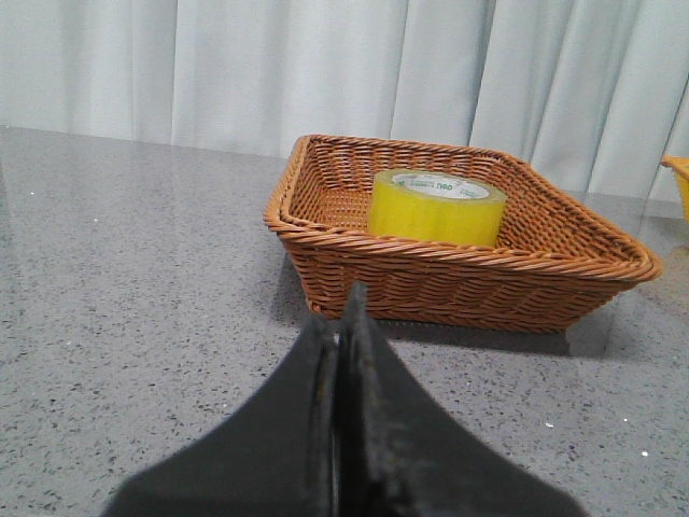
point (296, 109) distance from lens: 76 cm
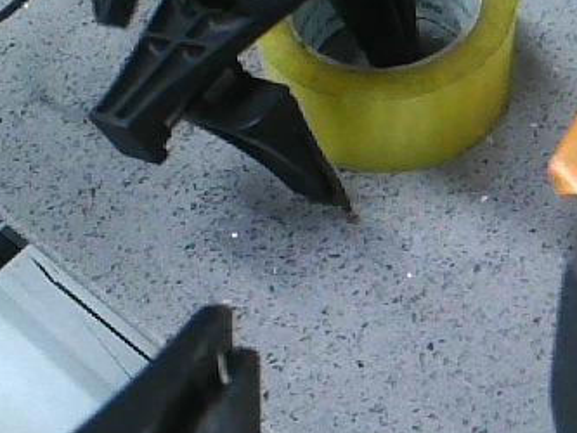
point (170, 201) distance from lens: 37 cm
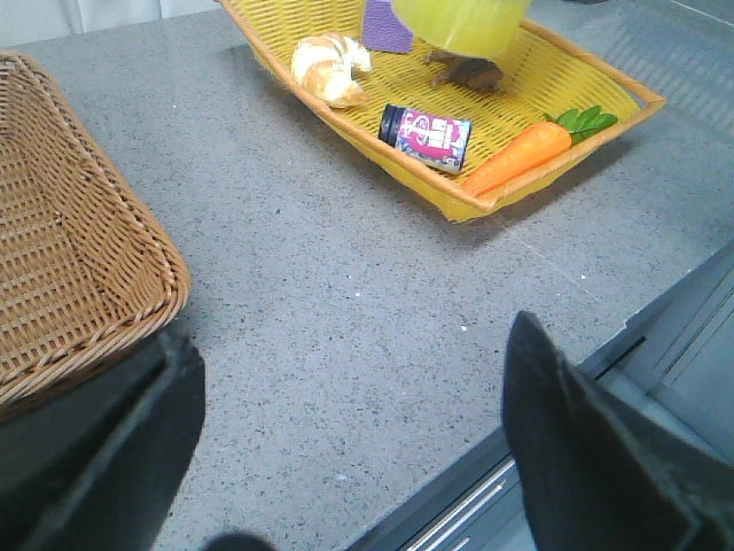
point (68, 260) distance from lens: 39 cm
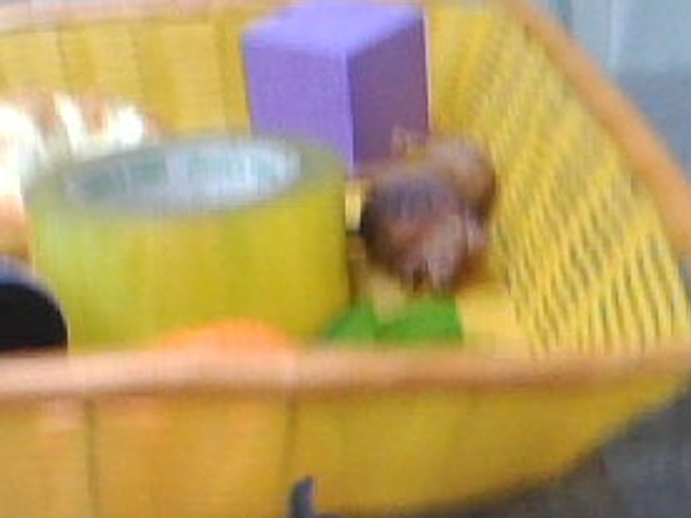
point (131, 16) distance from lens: 60 cm
